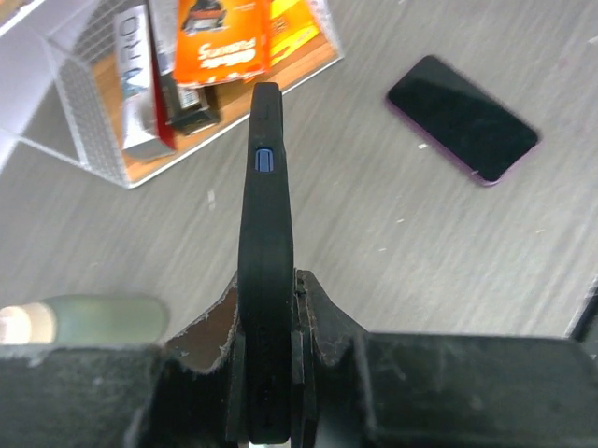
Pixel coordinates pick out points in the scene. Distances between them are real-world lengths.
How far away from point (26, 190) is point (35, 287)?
14.1 centimetres

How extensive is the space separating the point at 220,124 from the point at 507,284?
34.8cm

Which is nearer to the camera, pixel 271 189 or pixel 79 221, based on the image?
pixel 271 189

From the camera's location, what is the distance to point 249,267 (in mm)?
94

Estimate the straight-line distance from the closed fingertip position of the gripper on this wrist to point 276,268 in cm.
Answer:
5.6

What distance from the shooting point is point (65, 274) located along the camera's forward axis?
19.96 inches

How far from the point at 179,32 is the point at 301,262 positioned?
282 mm

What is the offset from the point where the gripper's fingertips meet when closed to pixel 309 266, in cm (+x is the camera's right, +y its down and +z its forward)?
(1.9, 2.6, 27.8)

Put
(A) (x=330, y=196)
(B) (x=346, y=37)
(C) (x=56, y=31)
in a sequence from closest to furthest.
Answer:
(A) (x=330, y=196), (B) (x=346, y=37), (C) (x=56, y=31)

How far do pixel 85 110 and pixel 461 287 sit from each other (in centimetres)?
47.4

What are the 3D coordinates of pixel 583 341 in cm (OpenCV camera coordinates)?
(24.5, 10.1, 35.4)

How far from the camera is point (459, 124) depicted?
406 mm

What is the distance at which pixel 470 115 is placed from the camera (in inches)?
15.95

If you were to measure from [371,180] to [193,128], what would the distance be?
0.212 meters

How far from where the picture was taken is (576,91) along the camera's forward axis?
39.1 cm

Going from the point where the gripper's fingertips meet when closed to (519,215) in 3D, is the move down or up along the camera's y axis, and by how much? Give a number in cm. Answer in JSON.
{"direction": "up", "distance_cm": 2.7}

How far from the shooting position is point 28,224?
539 mm

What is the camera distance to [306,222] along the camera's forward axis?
43.7 centimetres

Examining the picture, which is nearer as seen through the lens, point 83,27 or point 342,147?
point 342,147

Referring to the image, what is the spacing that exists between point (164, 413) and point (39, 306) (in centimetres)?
36.6

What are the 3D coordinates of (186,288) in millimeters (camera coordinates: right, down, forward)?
(-130, 75, 459)

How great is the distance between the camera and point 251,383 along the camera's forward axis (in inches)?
3.49

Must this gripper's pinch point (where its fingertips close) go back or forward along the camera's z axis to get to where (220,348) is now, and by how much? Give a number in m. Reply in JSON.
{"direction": "back", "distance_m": 0.075}

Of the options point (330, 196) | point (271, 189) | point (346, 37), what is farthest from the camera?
point (346, 37)

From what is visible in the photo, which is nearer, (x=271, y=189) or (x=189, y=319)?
(x=271, y=189)

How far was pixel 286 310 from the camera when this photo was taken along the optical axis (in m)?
0.090

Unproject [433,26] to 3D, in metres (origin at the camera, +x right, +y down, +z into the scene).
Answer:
(0.145, -0.214, 0.440)
